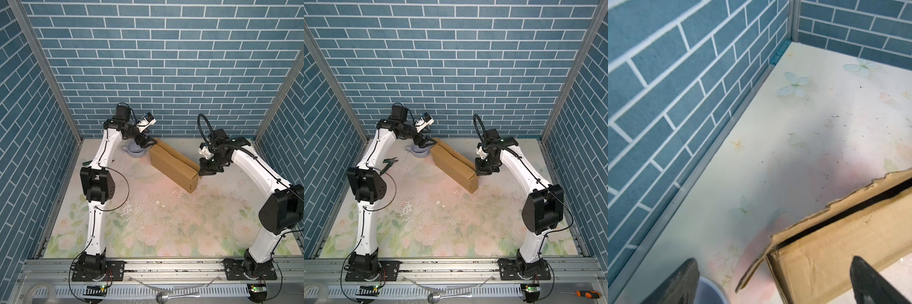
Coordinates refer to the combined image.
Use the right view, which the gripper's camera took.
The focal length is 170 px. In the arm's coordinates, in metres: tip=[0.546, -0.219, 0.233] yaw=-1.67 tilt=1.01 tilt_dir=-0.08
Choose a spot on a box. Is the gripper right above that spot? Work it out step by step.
Box: pixel (878, 223)
Where the gripper would land: (772, 269)
Offset right in the picture ≈ 0.097 m
Offset up in the picture ≈ 0.034 m
Picture right, in the arm's axes = (cos(yaw), sin(yaw)) = (cos(-1.67), sin(-1.67)) = (-0.099, -0.995)
Picture up, in the arm's axes = (-sin(yaw), cos(yaw)) = (0.995, -0.099)
Move = offset right × picture right + offset up × picture up = 0.097 × (-0.099, -0.995) + 0.034 × (0.995, -0.099) = (0.024, -0.100) m
Goal = tip + move = (0.546, -0.219) + (0.024, -0.100) = (0.570, -0.319) m
Length of the move = √(0.024² + (-0.100)²) = 0.103 m
Lined up (within 0.02 m)? 0.103 ≥ 0.02, so no
